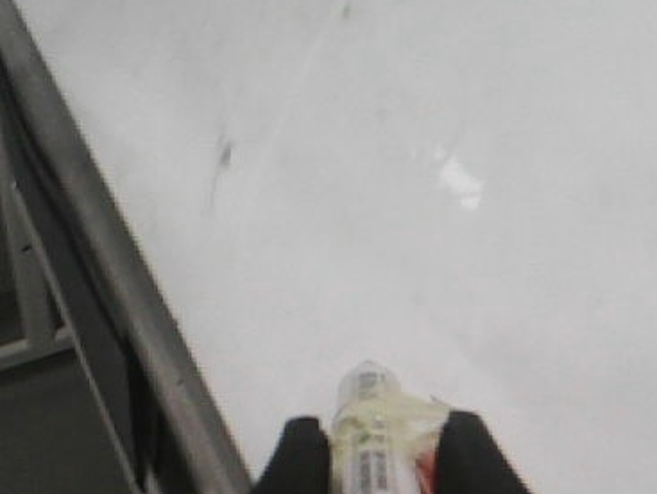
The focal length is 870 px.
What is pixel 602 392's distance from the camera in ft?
0.805

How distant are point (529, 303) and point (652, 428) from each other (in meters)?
0.052

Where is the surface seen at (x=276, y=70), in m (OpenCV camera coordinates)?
(-0.021, -0.071, 0.358)

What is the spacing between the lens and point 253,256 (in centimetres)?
33.8

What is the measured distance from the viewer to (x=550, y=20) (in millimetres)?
286

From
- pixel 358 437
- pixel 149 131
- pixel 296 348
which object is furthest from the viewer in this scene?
pixel 149 131

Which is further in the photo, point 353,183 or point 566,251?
point 353,183

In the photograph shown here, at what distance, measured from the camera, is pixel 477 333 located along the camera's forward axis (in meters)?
0.274

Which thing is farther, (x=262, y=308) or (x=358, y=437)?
(x=262, y=308)

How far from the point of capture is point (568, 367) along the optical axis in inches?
9.97

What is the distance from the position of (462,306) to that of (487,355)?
0.060 ft

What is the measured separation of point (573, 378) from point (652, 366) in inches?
0.91

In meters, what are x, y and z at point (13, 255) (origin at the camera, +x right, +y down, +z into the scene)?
(-0.404, 0.010, 1.171)

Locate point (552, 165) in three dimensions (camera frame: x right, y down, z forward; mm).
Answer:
(71, -26, 273)

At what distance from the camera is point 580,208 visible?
10.36 inches

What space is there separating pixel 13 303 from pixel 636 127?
1.152m

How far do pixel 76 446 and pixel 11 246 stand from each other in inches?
12.49

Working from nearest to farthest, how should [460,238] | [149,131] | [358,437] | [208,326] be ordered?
[358,437], [460,238], [208,326], [149,131]

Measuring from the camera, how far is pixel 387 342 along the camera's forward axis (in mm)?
292

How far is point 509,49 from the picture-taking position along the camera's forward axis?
0.961 ft

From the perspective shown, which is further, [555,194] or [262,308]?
[262,308]

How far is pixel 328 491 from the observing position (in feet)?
0.312

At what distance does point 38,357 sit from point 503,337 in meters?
1.174
